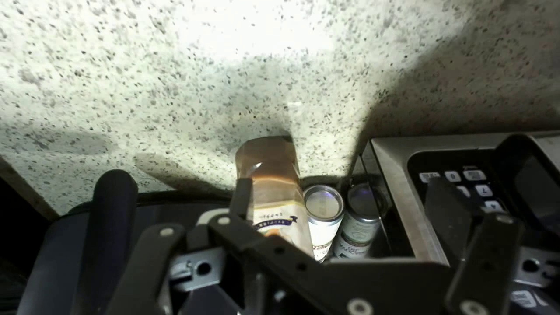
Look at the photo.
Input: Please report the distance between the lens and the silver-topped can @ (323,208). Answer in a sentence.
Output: In camera coordinates, the silver-topped can @ (323,208) has a depth of 357 millimetres.
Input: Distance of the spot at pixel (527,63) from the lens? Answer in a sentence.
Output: Along the camera's viewing axis, the spot at pixel (527,63) is 277 millimetres out.
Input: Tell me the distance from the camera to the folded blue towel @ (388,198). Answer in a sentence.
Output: I don't see a folded blue towel.
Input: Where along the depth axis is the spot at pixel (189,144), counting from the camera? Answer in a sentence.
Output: From where the picture was taken, the spot at pixel (189,144) is about 310 millimetres away.
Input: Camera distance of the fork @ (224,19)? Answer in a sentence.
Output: I don't see any fork in this image.
